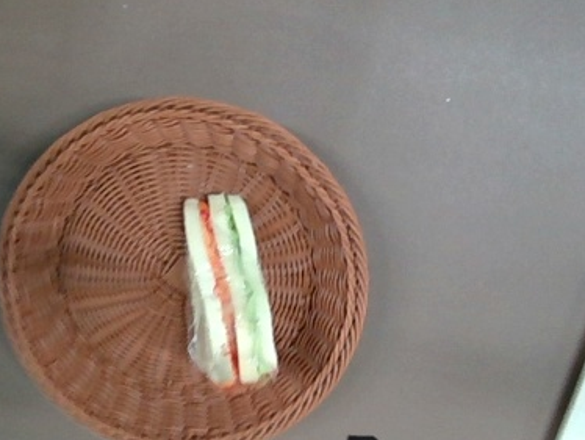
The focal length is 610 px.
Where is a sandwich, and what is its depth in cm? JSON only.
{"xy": [232, 346], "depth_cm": 41.8}
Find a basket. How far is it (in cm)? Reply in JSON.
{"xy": [93, 281], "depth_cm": 52.3}
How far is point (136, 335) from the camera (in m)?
0.53
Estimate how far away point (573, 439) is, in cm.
54.0
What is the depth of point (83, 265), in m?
0.52
